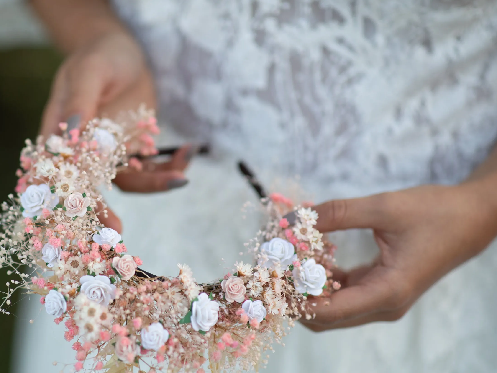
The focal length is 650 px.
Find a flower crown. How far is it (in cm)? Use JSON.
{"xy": [133, 296], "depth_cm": 37.0}
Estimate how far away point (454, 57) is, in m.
0.46
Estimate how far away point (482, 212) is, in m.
0.44
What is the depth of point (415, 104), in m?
0.48
